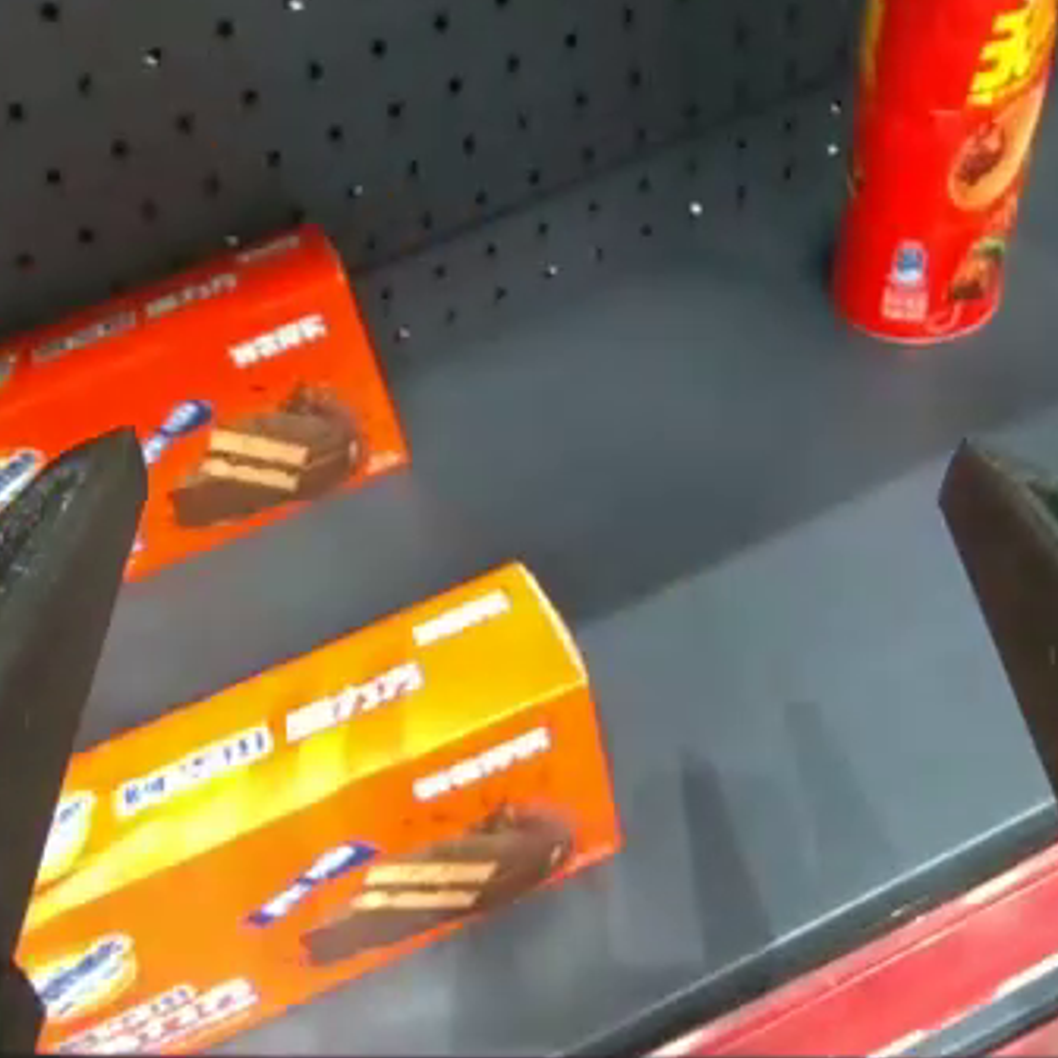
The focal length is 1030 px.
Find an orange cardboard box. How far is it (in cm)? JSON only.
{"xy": [297, 826], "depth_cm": 24.2}
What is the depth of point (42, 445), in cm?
37.4
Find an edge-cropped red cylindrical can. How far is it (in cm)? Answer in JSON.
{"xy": [961, 4], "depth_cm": 32.5}
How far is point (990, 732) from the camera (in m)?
0.315
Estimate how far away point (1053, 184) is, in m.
0.463
